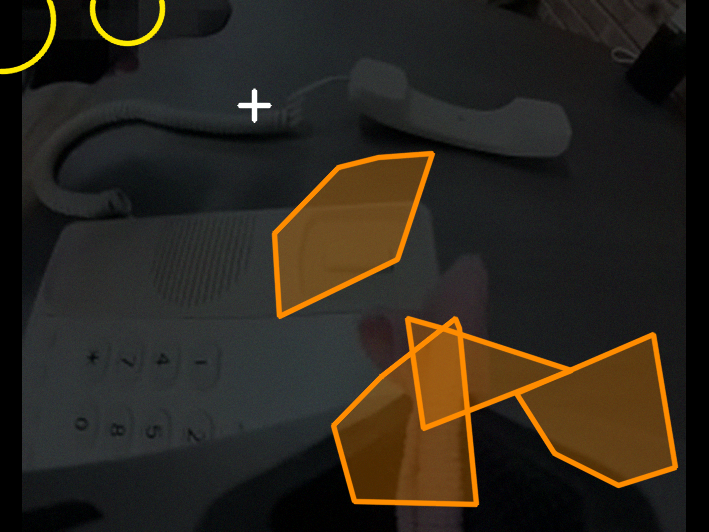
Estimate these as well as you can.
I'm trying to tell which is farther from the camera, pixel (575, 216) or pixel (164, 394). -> pixel (575, 216)
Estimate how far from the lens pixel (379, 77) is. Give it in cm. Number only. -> 27.0
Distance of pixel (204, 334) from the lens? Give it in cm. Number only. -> 16.0
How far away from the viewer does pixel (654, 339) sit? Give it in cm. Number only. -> 23.8
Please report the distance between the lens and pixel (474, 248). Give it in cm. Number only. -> 25.9
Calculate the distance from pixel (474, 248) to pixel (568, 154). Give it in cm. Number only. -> 18.1
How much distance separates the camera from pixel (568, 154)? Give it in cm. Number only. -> 32.9
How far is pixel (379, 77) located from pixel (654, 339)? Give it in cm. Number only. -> 30.8
